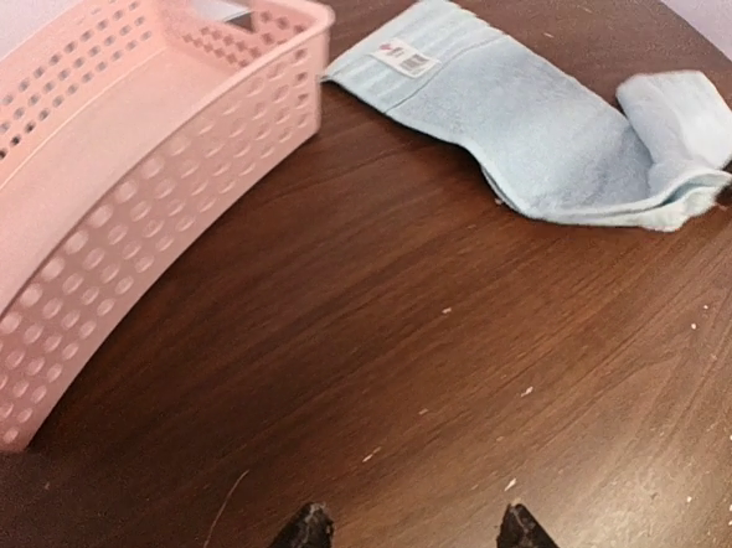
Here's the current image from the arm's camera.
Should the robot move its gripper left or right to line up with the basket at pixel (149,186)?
left

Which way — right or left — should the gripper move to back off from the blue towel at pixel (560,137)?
left

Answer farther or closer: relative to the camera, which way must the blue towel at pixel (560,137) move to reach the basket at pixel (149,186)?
closer

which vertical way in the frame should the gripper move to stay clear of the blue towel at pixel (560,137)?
down

